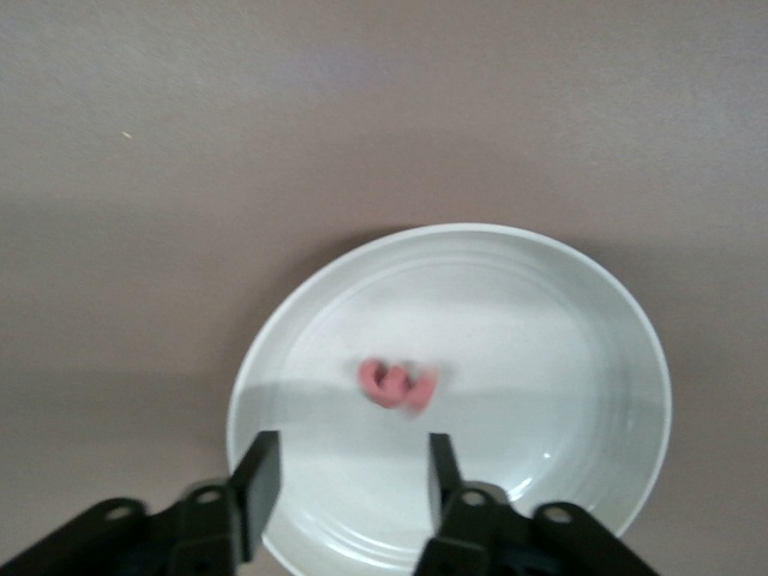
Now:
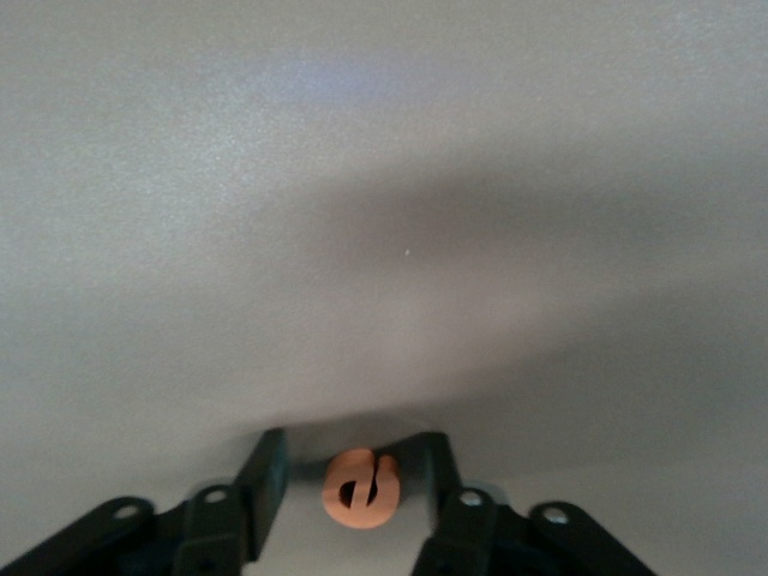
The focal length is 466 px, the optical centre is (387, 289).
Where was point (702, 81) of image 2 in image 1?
[53, 21]
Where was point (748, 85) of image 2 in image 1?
[86, 37]
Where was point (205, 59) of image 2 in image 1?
out of view
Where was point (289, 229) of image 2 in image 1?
out of view
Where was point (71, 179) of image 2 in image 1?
out of view
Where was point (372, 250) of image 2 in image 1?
out of view
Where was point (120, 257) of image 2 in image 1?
out of view
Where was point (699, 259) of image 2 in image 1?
[50, 154]
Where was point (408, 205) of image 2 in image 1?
out of view
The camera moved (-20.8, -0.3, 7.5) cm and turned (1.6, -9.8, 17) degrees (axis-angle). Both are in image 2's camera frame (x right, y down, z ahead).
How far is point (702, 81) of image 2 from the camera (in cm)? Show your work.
Same point in image 1: (53, 21)
Lens distortion: small
With the camera's turn undone = (53, 21) rotated by (-1.6, 9.8, -17) degrees = (112, 150)
Shift in x = 112 - 702 = -590 px
Pixels from centre = 112 - 387 = -275 px
Depth = (focal length * move right - pixels from centre * move ahead) / shift = (466 * (-20.8) - (-275) * 7.5) / (-590) = (-9692.8 - (-2062.5)) / (-590) = -7630.3 / (-590) = 12.9 cm
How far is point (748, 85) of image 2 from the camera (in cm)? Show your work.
Same point in image 1: (86, 37)
Lens distortion: small
With the camera's turn undone = (86, 37) rotated by (-1.6, 9.8, -17) degrees = (140, 154)
Shift in x = 140 - 748 = -608 px
Pixels from centre = 140 - 387 = -247 px
Depth = (focal length * move right - pixels from centre * move ahead) / shift = (466 * (-20.8) - (-247) * 7.5) / (-608) = (-9692.8 - (-1852.5)) / (-608) = -7840.3 / (-608) = 12.9 cm
